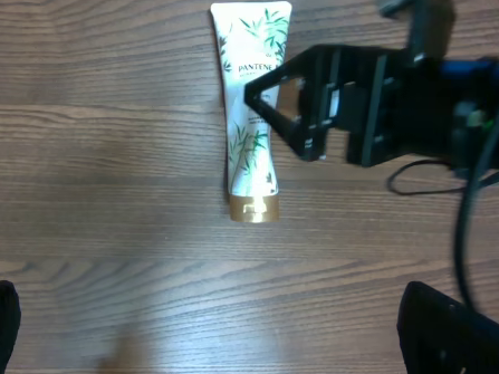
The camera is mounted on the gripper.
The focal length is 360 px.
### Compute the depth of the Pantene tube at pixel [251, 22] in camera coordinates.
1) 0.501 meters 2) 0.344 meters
2)

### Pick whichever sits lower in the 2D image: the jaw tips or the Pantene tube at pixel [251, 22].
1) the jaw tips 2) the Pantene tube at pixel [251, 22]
1)

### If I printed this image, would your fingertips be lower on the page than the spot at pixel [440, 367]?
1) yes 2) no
2)

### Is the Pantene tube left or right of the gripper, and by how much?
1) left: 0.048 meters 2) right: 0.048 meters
2)

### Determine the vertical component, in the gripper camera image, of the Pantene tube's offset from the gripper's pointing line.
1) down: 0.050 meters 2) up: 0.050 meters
2)

